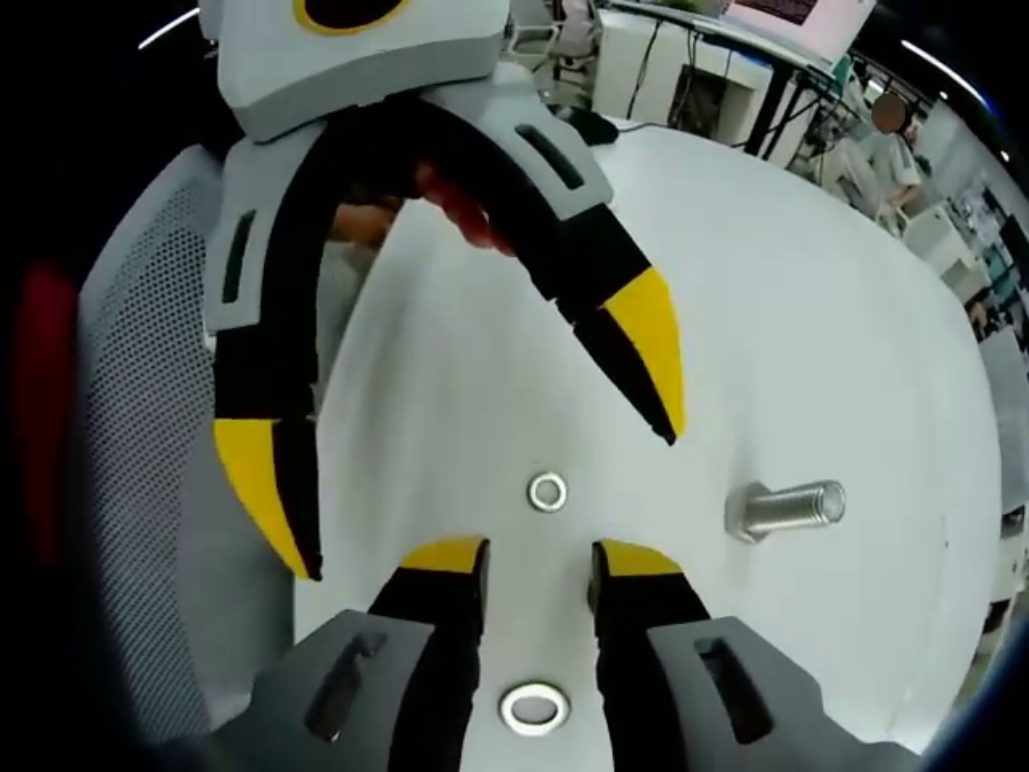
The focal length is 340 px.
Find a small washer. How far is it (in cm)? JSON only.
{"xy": [549, 489], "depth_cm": 15.5}
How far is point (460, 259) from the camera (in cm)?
20.5
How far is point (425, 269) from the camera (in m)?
0.203
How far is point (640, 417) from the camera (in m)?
0.167
